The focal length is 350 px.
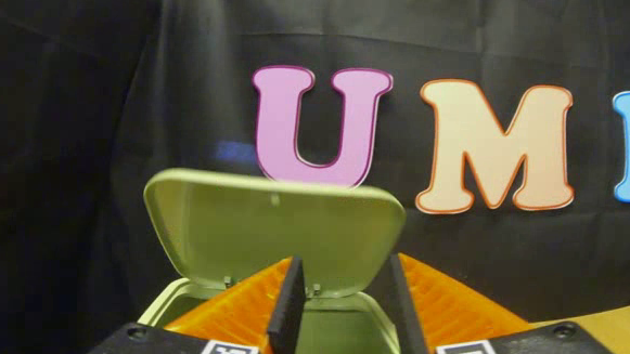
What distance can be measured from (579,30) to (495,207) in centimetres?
48.6

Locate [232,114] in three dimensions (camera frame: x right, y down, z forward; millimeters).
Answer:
(-184, -151, 740)

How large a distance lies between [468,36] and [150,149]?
78.5cm

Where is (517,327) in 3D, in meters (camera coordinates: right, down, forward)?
(0.061, 0.060, 0.089)

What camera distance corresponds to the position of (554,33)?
1.810 ft

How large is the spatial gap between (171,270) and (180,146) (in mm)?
368

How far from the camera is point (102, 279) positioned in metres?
0.769

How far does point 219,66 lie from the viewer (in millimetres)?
734

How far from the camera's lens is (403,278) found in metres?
0.137

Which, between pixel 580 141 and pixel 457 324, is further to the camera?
pixel 580 141

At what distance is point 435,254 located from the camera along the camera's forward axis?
26.15 inches

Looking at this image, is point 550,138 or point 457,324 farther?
point 550,138

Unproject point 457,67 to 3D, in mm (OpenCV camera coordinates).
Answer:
(282, -239, 613)

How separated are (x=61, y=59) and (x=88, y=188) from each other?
33.5 cm

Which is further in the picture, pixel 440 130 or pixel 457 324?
pixel 440 130

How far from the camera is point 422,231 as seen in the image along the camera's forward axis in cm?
66.4

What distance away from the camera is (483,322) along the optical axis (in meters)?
0.097

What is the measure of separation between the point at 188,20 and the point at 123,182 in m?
0.486

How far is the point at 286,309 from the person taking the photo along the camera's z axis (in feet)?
0.416

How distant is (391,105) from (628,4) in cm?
68.6

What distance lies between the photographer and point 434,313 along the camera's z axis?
10.9cm
